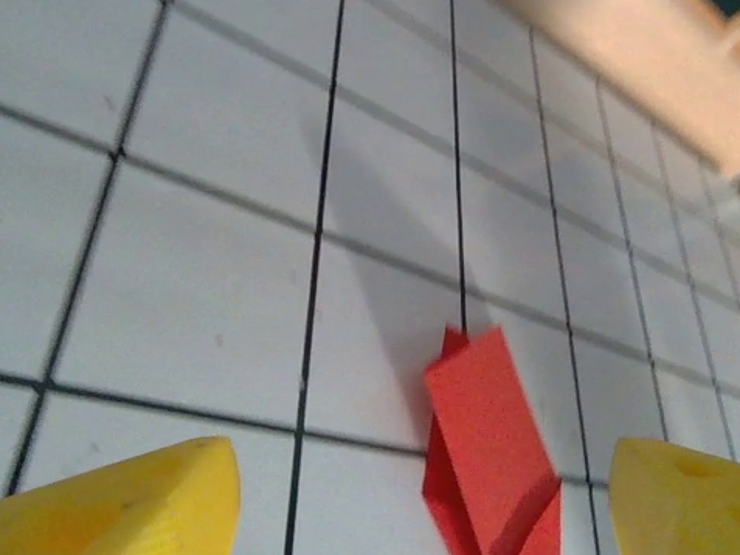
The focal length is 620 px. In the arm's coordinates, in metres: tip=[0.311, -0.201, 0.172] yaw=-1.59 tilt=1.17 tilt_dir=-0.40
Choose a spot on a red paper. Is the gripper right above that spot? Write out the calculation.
Red paper: pixel (489, 484)
Going straight down, the gripper lands at: (92, 549)
Error right in the image ≈ 0.169 m
Error up in the image ≈ 0.038 m
Image right, in the arm's axes = (cos(yaw), sin(yaw)) = (cos(-1.59), sin(-1.59)) = (-0.019, -1.000)
Image up, in the arm's axes = (-sin(yaw), cos(yaw)) = (1.000, -0.019)
Move = error right × image right + error up × image up = 0.169 × (-0.019, -1.000) + 0.038 × (1.000, -0.019) = (0.035, -0.170) m
Goal = tip + move = (0.311, -0.201) + (0.035, -0.170) = (0.346, -0.371) m
Distance to move = √(0.035² + (-0.170)²) = 0.174 m
Lined up (within 0.02 m)? 0.174 ≥ 0.02, so no
